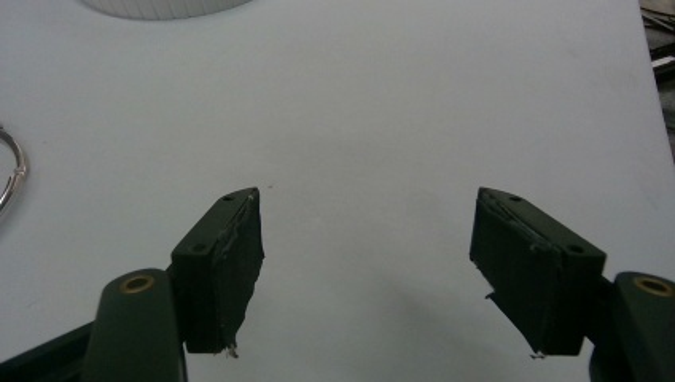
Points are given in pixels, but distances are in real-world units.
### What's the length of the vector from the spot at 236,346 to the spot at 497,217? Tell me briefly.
Best guess: 3.7 inches.

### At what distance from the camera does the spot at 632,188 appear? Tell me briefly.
Roughly 6.3 inches from the viewpoint.

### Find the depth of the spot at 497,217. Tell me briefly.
Around 3.4 inches.

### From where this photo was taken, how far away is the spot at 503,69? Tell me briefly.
About 8.1 inches.

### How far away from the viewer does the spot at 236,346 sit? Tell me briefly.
Around 4.7 inches.

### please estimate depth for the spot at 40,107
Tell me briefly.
The spot at 40,107 sits about 7.2 inches away.

